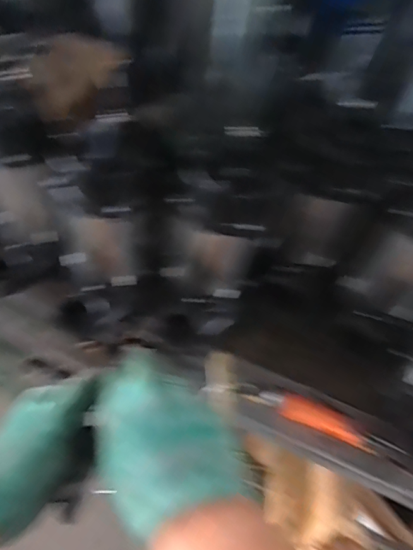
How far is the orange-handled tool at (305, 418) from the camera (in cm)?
66.3
